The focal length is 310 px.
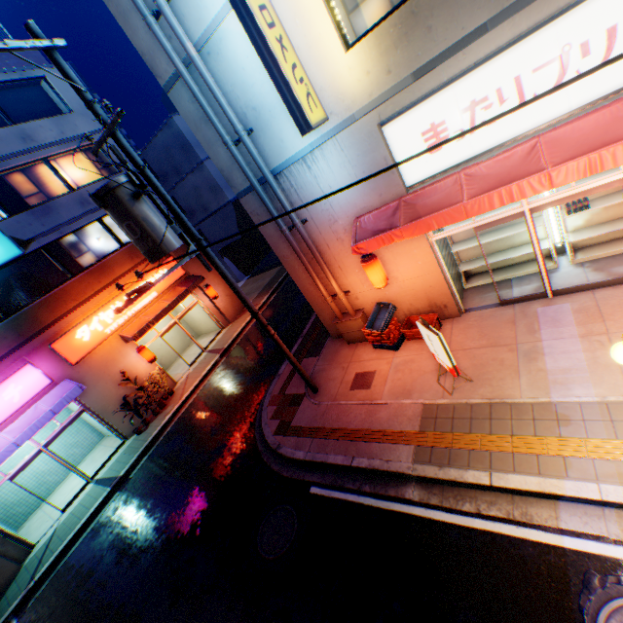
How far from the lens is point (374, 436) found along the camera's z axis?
7105mm

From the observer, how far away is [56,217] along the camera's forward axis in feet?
43.9

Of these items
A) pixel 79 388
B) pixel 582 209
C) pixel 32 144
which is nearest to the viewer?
pixel 582 209

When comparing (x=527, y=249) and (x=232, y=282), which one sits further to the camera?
(x=527, y=249)

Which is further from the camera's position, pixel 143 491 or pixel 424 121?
pixel 143 491

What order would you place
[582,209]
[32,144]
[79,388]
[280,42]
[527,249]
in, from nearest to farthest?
[280,42] < [582,209] < [527,249] < [79,388] < [32,144]

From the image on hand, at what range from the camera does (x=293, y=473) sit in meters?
7.80

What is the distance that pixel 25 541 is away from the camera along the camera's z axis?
36.4 ft

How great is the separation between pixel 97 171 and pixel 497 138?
17.6 metres

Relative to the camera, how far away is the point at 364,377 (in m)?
8.88

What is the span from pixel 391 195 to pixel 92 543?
45.0ft

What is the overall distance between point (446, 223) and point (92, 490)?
15510 mm

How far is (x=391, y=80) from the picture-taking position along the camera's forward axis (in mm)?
5973

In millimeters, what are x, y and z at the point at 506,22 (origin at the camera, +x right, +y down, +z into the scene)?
(3099, -4582, 4945)

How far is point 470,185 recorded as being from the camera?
20.0 ft

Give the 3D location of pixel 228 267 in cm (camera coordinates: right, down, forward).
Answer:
(-707, -376, 2645)

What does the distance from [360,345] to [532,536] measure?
6.28 m

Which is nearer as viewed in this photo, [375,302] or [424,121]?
[424,121]

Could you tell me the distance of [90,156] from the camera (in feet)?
50.8

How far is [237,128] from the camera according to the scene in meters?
7.39

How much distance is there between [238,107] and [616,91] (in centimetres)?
724

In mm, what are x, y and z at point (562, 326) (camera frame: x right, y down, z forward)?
(5422, 326, 6738)

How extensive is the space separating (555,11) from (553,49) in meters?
0.54
